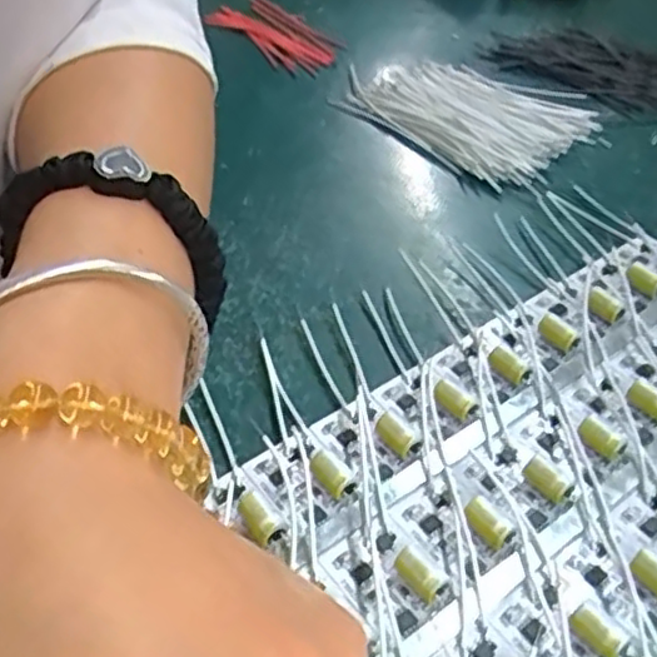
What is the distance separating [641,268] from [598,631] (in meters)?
0.141

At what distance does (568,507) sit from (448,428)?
3.9 cm

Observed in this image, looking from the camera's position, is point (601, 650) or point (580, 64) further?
point (580, 64)

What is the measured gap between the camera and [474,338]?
253 millimetres

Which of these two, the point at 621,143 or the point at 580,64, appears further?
the point at 580,64

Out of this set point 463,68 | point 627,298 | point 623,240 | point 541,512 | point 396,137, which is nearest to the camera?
point 541,512

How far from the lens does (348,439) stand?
0.731ft

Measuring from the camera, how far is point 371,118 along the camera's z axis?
1.192 feet

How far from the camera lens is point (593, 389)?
0.234 m

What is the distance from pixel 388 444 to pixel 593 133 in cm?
21.4

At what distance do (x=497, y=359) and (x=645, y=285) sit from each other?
0.069m

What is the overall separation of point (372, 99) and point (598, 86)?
0.120m

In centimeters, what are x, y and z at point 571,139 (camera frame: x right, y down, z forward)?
(11.0, -8.6, 34.8)

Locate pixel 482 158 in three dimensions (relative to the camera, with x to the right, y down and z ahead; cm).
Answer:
(6.5, -7.2, 32.7)

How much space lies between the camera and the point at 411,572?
0.610 feet

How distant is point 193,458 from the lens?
163mm

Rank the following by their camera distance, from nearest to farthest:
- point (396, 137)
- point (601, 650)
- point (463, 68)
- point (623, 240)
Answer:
1. point (601, 650)
2. point (623, 240)
3. point (396, 137)
4. point (463, 68)

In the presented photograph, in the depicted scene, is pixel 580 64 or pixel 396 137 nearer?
pixel 396 137

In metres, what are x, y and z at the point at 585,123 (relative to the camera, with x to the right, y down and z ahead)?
(0.121, -0.097, 0.362)

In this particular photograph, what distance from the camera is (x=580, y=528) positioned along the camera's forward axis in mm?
200

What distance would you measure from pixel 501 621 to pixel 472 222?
0.169 meters

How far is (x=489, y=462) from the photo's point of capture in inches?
8.53

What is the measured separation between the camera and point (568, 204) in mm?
309
